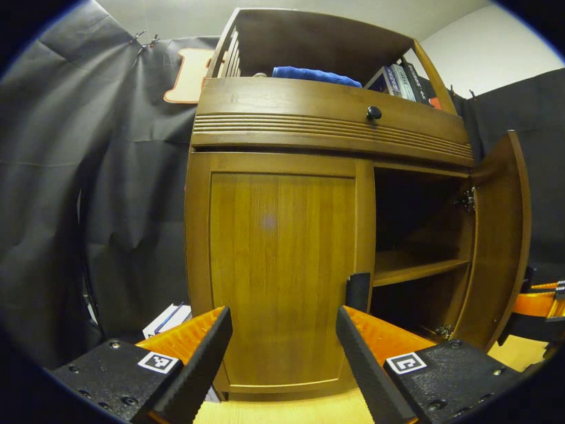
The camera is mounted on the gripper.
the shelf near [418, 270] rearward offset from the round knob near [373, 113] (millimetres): 57
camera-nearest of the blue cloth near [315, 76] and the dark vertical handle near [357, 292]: dark vertical handle
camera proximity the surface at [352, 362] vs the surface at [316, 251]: surface at [352, 362]
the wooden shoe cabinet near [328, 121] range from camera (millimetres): 304
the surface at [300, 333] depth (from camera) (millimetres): 289
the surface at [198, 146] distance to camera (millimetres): 281
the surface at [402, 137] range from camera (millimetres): 317
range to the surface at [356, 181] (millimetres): 307
